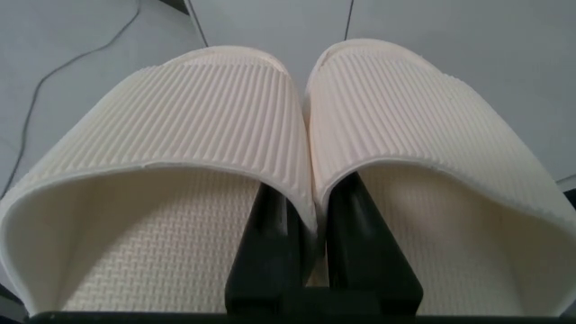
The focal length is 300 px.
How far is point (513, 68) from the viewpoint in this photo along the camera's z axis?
0.24m

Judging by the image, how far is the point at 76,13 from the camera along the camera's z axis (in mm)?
1103

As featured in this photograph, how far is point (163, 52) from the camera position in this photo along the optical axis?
1.00 metres

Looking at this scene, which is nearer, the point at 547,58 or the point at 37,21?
the point at 547,58

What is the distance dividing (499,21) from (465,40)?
28 millimetres

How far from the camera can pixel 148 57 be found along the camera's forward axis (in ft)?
3.29

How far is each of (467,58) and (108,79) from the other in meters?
1.07

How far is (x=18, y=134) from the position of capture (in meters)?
0.95

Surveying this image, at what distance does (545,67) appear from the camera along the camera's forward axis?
0.23 meters

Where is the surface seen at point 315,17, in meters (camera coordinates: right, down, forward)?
(0.033, -0.161, 0.328)

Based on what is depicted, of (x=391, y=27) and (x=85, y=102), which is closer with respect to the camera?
(x=391, y=27)

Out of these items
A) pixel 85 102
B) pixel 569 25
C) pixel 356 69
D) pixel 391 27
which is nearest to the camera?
pixel 356 69

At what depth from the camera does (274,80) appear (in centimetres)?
13.4

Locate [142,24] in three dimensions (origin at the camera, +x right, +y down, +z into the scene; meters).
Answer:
(-0.518, -0.493, 1.053)

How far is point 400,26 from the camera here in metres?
0.28

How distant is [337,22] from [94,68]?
100.8 cm

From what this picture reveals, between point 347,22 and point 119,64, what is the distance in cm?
96.3

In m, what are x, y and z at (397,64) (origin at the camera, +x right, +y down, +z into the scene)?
(0.054, -0.047, 0.141)

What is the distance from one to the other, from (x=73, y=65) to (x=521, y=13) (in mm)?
1245

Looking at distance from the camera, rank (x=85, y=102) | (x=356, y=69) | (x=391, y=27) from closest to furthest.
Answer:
(x=356, y=69) < (x=391, y=27) < (x=85, y=102)

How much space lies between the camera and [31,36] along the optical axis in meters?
1.09

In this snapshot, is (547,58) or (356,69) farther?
(547,58)

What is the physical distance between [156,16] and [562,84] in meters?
1.18
